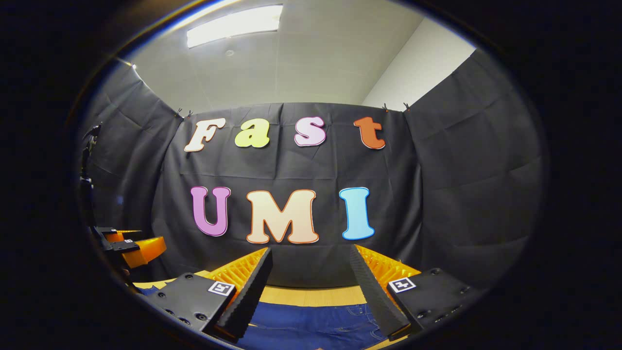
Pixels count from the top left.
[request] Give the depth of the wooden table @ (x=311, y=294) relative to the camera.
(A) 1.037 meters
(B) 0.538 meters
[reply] (B) 0.538 meters
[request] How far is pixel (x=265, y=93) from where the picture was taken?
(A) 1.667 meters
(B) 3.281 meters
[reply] (A) 1.667 meters
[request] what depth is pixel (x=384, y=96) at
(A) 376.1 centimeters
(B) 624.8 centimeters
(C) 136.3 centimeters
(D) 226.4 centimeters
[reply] (C) 136.3 centimeters
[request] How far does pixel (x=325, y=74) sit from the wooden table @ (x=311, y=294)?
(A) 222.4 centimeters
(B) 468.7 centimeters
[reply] (A) 222.4 centimeters
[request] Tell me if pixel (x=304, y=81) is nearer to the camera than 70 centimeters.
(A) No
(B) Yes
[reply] (A) No
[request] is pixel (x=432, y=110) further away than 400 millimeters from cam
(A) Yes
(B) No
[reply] (A) Yes
